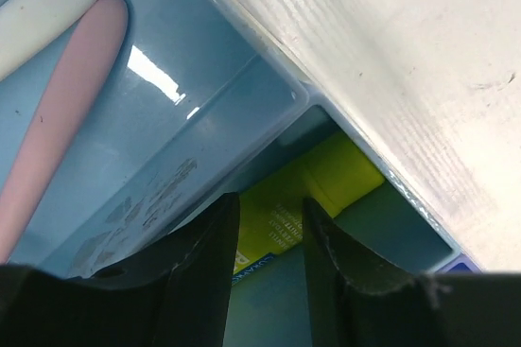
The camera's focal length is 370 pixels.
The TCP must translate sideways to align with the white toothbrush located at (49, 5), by 8 cm to the left.
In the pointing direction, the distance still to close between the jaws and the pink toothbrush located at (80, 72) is 3 cm.
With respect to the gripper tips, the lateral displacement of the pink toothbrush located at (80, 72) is 7 cm to the left.
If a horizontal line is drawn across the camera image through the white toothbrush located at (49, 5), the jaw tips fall below it.
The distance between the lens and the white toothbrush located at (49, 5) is 13 cm.
